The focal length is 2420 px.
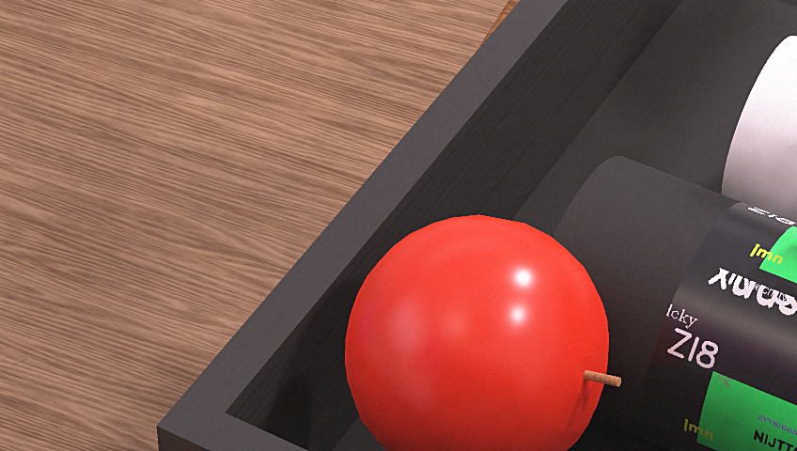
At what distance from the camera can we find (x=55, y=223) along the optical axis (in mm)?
1827

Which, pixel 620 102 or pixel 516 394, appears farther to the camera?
pixel 620 102

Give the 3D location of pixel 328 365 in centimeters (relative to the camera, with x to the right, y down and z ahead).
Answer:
(-2.0, 4.1, 70.2)

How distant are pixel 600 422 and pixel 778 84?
0.386ft

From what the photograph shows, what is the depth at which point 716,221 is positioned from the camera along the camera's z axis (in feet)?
2.283

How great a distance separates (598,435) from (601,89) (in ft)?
0.494

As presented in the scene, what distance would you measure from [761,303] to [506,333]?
0.283 feet

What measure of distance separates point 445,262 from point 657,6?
0.820ft

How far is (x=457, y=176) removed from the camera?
2.430 ft

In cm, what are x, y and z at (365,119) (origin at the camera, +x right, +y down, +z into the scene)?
(-2.6, -8.4, 191.4)

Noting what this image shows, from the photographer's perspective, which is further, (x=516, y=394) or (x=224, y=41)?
(x=224, y=41)

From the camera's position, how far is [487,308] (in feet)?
2.076

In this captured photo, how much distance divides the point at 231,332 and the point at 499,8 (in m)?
0.422

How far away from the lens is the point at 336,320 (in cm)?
69.5

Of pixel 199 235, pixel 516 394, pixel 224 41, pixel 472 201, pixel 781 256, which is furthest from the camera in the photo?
pixel 224 41

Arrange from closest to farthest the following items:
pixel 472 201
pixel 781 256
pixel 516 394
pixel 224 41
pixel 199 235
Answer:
1. pixel 516 394
2. pixel 781 256
3. pixel 472 201
4. pixel 199 235
5. pixel 224 41

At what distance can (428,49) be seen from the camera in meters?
1.976

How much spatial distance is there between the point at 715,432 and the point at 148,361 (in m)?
1.077

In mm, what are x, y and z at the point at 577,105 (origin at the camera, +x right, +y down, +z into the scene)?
(61, -41, 821)

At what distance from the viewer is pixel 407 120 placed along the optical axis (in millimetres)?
1914

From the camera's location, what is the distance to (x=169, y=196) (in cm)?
184.9

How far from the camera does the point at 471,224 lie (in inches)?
25.79
